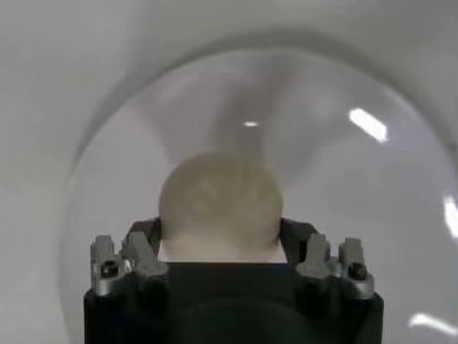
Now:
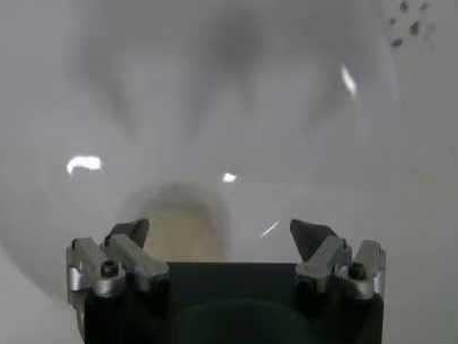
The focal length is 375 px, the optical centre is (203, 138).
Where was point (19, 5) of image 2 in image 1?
[132, 125]
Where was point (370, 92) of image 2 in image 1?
[444, 247]
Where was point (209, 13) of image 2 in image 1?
[298, 150]
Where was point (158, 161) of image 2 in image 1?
hidden
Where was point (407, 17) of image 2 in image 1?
out of view
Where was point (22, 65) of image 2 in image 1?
[123, 175]
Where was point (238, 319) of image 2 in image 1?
on the gripper
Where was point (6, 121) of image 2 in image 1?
[99, 221]
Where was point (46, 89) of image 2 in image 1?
[138, 197]
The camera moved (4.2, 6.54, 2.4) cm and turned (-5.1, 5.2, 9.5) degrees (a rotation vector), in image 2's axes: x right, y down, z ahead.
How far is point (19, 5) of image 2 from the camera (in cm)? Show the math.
In image 1: (132, 125)
Lens distortion: small
Corrected for the turn = (132, 125) rotated by (5.1, -5.2, -9.5) degrees = (92, 106)
Parallax in y = 106 − 5 = 101 px
Pixels from centre = 106 − 138 = -32 px
Depth = (focal length × move down − pixels from centre × move ahead) / parallax = (375 × 6.54 − (-32) × 2.4) / 101 = (2452.5 − (-76.8)) / 101 = 2529.3 / 101 = 25.0 cm
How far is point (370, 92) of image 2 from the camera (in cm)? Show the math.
In image 1: (444, 247)
Lens distortion: small
Corrected for the turn = (444, 247) rotated by (5.1, -5.2, -9.5) degrees = (406, 172)
Parallax in y = 172 − 92 = 80 px
Pixels from centre = 172 − 138 = 34 px
Depth = (focal length × move down − pixels from centre × move ahead) / parallax = (375 × 6.54 − 34 × 2.4) / 80 = (2452.5 − 81.6) / 80 = 2370.9 / 80 = 29.6 cm
